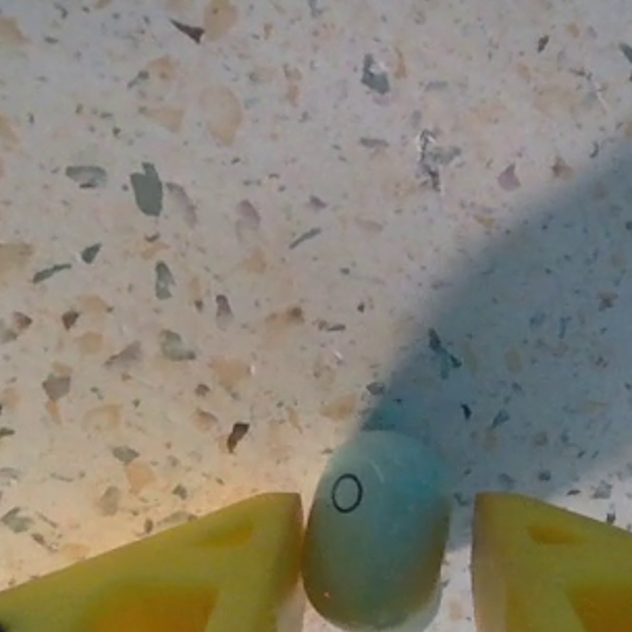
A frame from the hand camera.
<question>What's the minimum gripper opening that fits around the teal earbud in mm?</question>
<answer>16 millimeters</answer>
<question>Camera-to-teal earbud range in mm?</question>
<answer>87 millimeters</answer>
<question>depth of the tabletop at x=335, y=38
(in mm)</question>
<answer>84 millimeters</answer>
